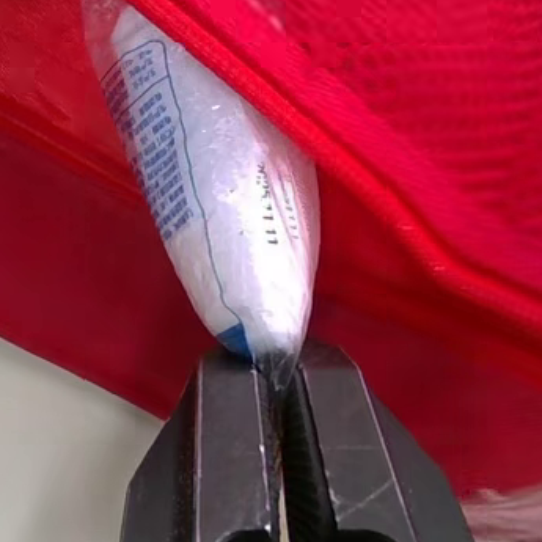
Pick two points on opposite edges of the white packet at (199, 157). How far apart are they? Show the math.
Physical size ~ 2.1 cm
Opposite edges: (140, 182), (275, 127)
Size in the image = sqrt((275 - 140)**2 + (182 - 127)**2) = 146 px
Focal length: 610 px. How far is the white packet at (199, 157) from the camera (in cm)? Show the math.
Distance from the camera = focal length * physical size / size in the image = 610 * 2.1 / 146 = 8.8 cm
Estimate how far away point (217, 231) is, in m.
0.083
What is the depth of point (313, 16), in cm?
9.8
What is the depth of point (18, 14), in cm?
11.1
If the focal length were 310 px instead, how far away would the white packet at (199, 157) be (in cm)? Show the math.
Distance from the camera = focal length * physical size / size in the image = 310 * 2.1 / 146 = 4.5 cm
